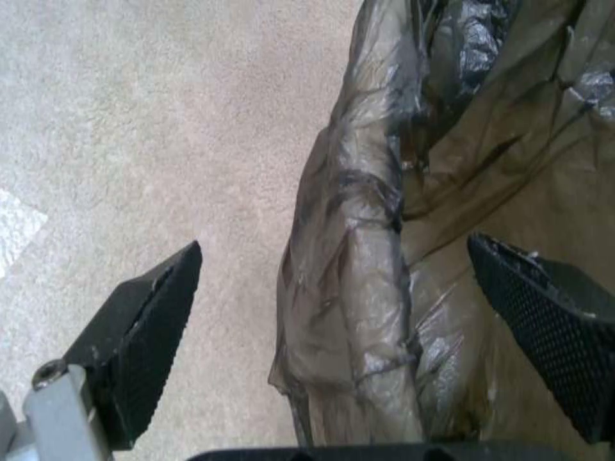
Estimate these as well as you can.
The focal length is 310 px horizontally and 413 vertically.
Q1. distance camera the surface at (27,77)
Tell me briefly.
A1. 318mm or so.

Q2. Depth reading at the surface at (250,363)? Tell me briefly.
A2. 310mm, roughly.

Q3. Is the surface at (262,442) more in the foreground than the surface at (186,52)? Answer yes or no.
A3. Yes

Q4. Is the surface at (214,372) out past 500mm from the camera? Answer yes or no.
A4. No

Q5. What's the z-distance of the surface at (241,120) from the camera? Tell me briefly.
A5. Close to 365mm.

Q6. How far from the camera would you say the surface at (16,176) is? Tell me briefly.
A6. The camera is 296mm from the surface at (16,176).

